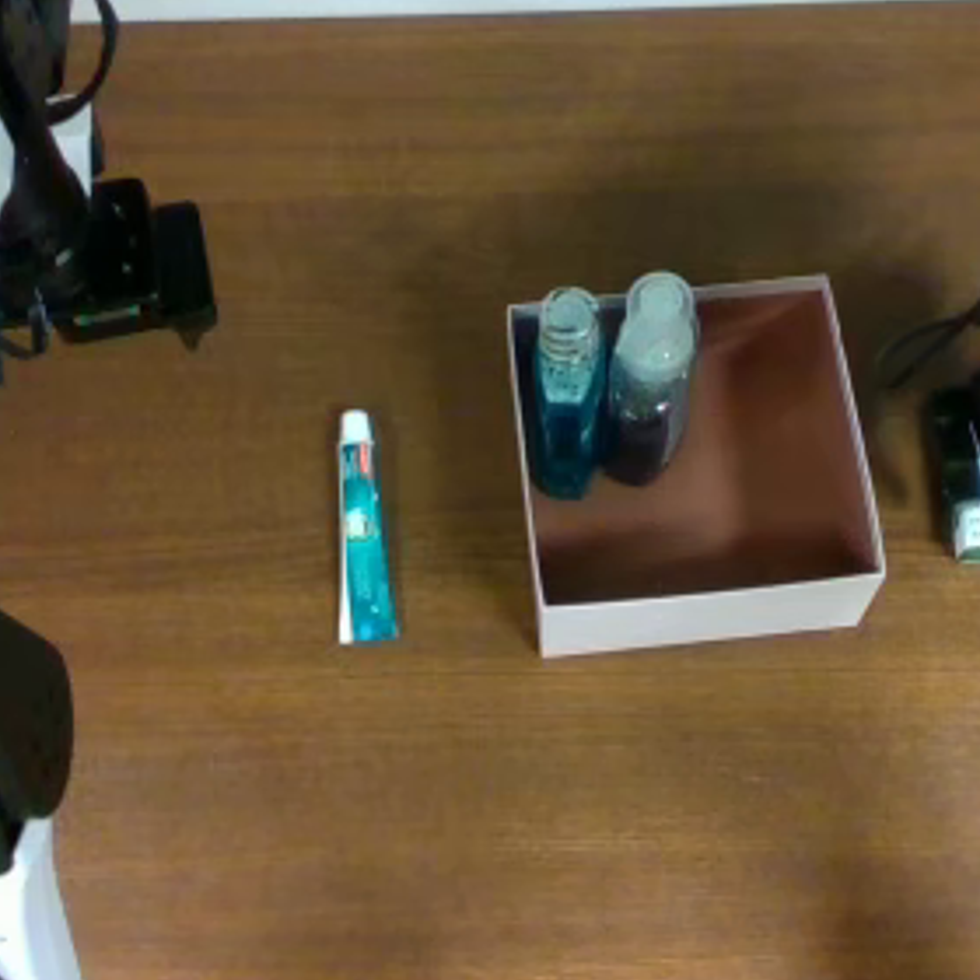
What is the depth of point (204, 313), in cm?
72.9
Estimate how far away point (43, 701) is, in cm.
55.3
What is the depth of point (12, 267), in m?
0.671
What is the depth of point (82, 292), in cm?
70.9
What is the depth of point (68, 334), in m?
0.718
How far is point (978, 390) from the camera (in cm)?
86.8
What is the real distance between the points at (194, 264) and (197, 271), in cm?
0.4
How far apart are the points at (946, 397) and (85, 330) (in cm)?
46.2
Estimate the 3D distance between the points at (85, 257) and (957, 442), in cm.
46.7
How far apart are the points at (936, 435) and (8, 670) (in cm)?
53.6
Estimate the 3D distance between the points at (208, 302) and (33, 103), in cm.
15.8
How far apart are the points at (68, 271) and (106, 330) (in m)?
0.040
